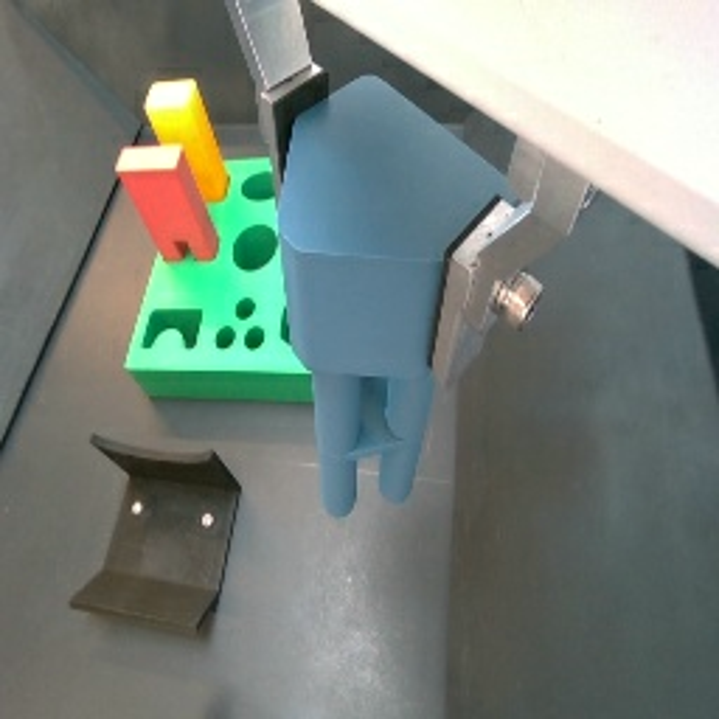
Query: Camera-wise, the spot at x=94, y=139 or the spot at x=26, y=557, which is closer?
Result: spot at x=26, y=557
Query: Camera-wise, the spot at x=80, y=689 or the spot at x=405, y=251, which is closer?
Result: spot at x=405, y=251
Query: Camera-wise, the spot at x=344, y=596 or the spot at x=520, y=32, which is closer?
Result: spot at x=520, y=32
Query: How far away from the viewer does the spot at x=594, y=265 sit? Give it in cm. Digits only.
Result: 34.8
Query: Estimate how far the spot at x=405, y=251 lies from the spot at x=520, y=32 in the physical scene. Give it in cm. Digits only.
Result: 5.1
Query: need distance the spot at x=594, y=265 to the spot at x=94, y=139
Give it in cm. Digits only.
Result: 65.6
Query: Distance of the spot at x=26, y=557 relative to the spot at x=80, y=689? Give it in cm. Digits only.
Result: 12.2
